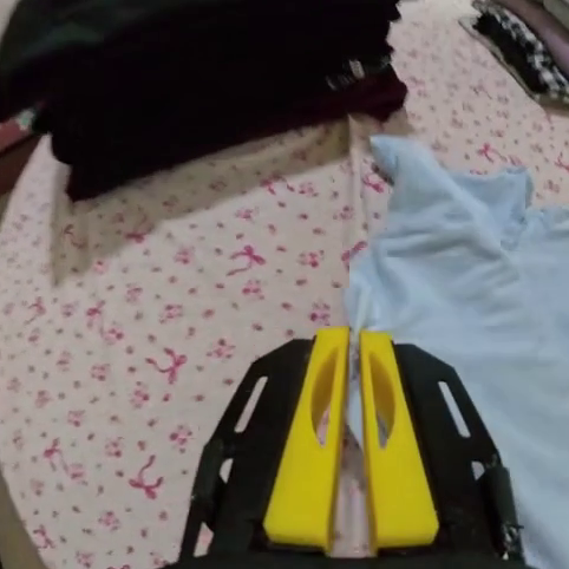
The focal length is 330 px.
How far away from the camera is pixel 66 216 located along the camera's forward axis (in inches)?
12.39

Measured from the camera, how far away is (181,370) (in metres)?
0.224

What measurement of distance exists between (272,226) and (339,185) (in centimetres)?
6.5

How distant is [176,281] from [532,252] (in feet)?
0.928

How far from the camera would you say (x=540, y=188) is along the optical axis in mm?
245

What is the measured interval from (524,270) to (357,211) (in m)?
0.139

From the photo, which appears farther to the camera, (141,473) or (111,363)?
(111,363)

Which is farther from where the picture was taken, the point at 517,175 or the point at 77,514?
the point at 517,175

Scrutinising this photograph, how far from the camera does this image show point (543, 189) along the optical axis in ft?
0.799

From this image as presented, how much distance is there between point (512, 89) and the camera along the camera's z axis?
0.314 metres

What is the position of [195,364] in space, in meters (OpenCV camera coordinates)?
(-0.063, 0.053, 0.224)

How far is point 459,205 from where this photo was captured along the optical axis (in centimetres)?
22.1

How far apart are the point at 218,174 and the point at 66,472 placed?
0.278 m

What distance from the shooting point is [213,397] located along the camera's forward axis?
0.212 metres

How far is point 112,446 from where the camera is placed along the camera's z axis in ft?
0.686

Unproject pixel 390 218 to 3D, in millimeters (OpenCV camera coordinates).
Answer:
(79, -52, 244)

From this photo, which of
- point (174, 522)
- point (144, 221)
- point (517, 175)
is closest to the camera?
point (174, 522)

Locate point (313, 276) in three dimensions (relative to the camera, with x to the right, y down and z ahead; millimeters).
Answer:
(20, -6, 237)

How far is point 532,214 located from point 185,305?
291 millimetres

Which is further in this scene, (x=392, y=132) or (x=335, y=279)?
(x=392, y=132)

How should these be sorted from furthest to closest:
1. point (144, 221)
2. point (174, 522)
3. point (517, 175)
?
point (144, 221) → point (517, 175) → point (174, 522)

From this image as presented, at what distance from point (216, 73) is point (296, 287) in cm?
18.4

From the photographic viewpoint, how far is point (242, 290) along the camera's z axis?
242 mm
